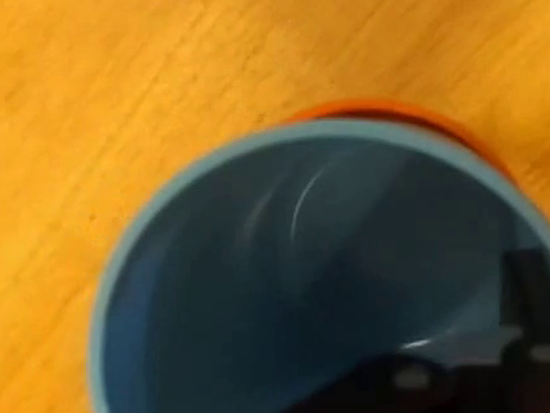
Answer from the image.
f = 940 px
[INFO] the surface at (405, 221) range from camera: 208 mm
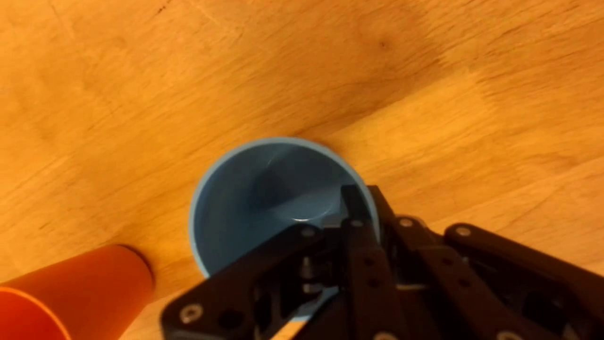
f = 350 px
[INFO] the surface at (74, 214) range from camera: 271 mm
